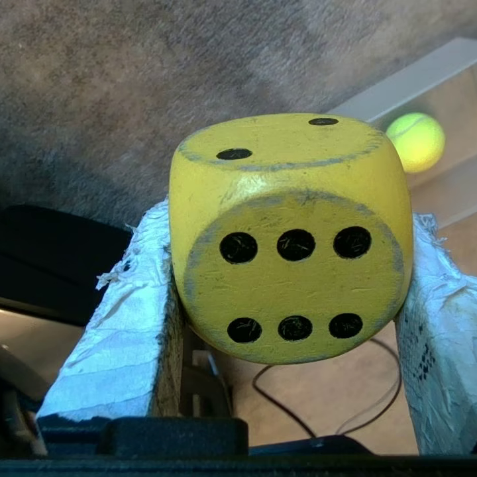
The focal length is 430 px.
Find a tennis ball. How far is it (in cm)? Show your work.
Position in the image: (415, 142)
Edge pixels: (406, 114), (432, 167)
Size in pixels = √((432 - 406)² + (167 - 114)²) = 59 px
True size ≈ 6.7 cm
Distance from the camera = focal length × true size / size in pixels = 430 × 6.7 / 59 = 48.8 cm
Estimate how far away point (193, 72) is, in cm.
44.5
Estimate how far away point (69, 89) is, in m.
0.443
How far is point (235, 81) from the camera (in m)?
0.454
